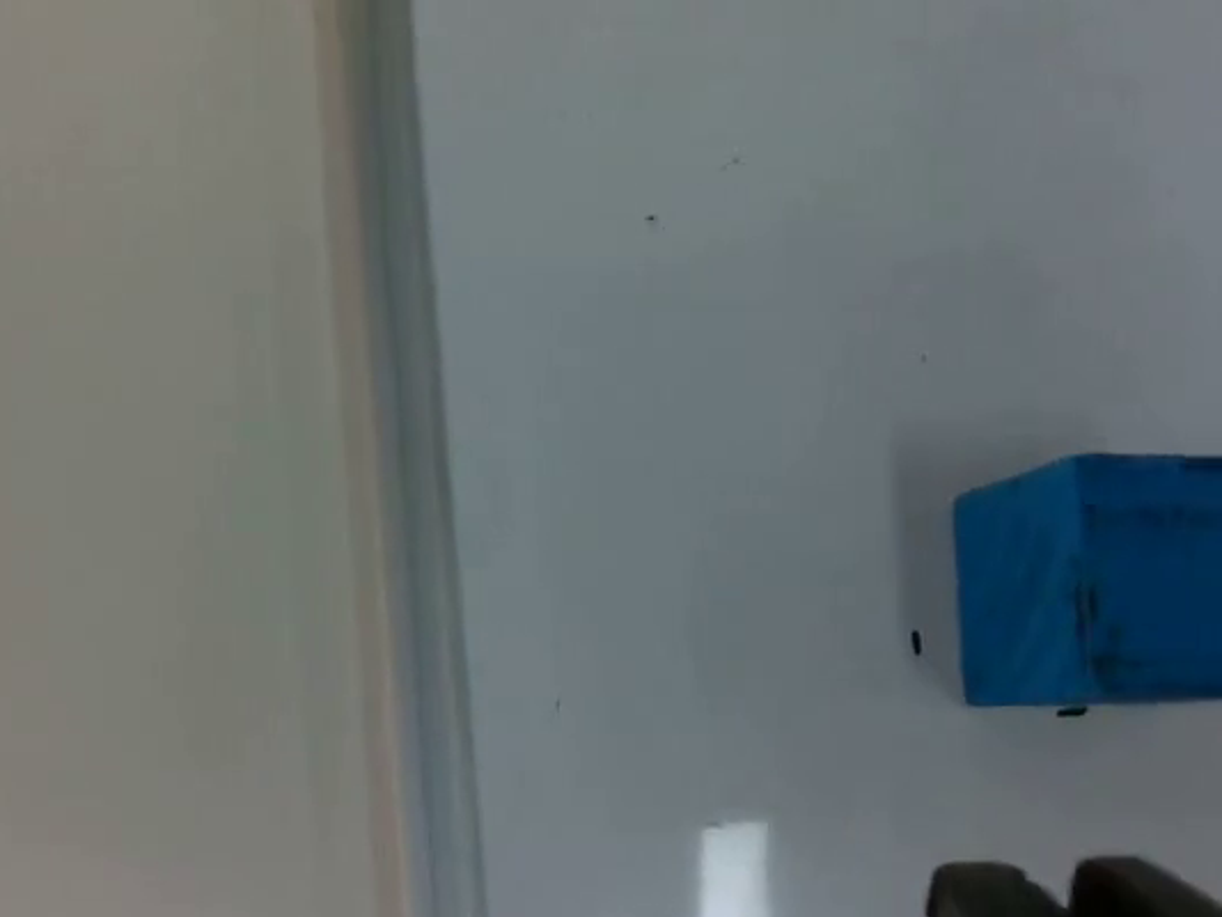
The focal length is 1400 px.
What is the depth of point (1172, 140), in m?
0.369
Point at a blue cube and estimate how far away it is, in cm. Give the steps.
Position in the image: (1090, 578)
Edge pixels: (1086, 455), (1086, 704)
Size in the image = 704 − 455 = 249 px
Real size ≈ 5.0 cm
Depth = focal length × real size ÷ size in the image = 1400 × 5.0 ÷ 249 = 28.1 cm
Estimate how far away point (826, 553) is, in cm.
32.8
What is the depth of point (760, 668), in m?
0.320
